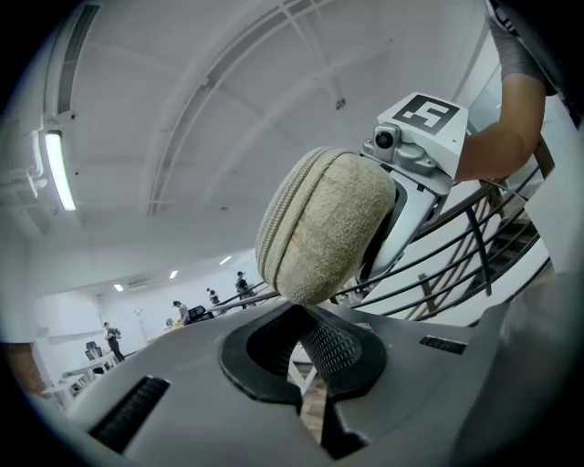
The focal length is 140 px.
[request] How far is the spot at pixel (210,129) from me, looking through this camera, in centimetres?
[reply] 200.9
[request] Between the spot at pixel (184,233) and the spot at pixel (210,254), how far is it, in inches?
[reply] 38.6
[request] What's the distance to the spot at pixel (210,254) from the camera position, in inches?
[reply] 150.2
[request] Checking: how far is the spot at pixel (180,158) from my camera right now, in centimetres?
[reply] 212.9
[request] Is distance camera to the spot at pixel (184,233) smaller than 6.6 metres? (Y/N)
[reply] Y
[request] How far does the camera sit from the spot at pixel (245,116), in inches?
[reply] 84.2
